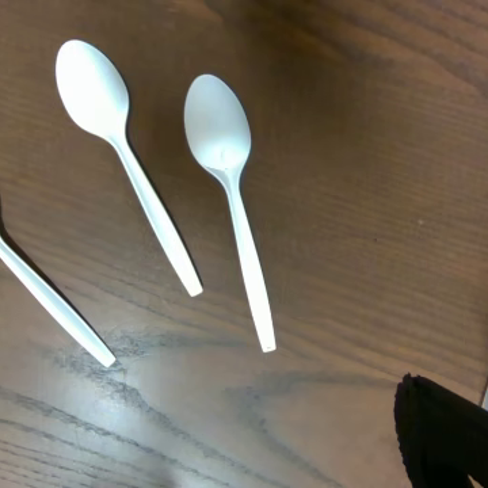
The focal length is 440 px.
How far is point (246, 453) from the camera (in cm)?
26.9
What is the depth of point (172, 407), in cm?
26.8
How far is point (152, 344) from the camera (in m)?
0.27
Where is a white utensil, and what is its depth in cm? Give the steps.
Position in the image: (92, 88)
Endpoints: (67, 41), (194, 295)
Apparent span = √((194 - 67)² + (295 - 41)²) = 284 px
Actual span ≈ 16.8 cm
Depth = focal length × actual span / apparent span = 440 × 16.8 / 284 = 26.0 cm
